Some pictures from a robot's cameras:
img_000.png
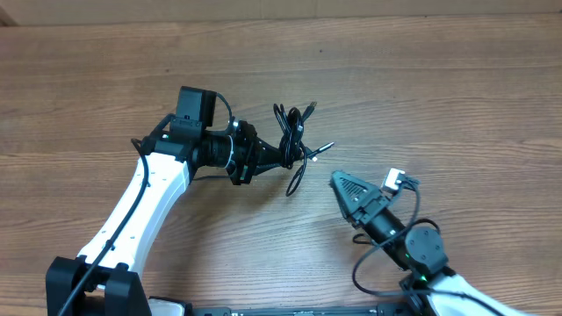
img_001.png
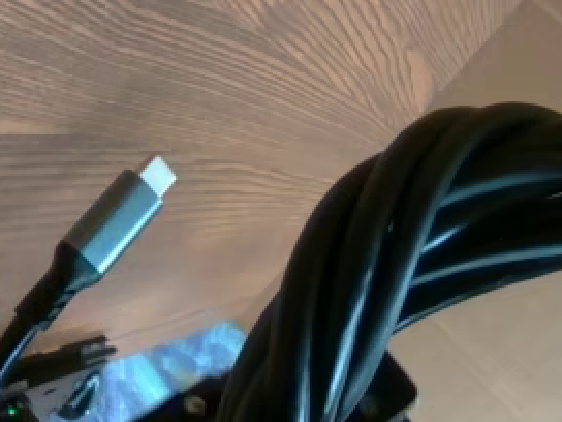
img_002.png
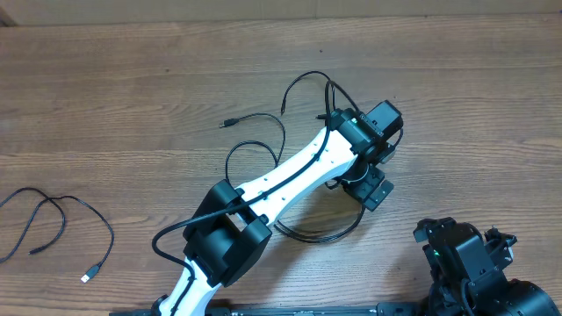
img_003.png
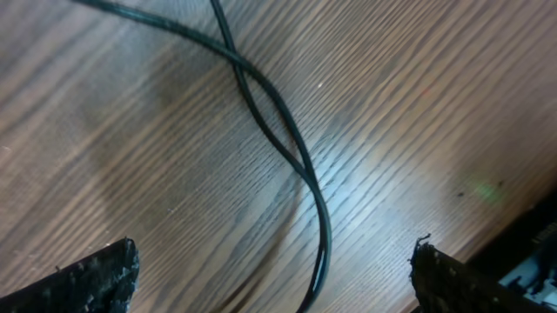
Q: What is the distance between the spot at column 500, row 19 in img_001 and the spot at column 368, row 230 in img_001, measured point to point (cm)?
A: Best guess: 84.8 centimetres.
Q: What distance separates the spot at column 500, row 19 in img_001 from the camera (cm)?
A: About 85.2 centimetres.
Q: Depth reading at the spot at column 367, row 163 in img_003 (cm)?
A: It's 19.2 centimetres away.
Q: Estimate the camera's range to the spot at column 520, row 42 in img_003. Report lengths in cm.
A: It's 18.6 centimetres away.
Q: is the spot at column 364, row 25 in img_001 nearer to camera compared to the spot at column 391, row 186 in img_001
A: Nope
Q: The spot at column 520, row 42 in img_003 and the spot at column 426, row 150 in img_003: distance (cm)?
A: About 9.2 centimetres apart.
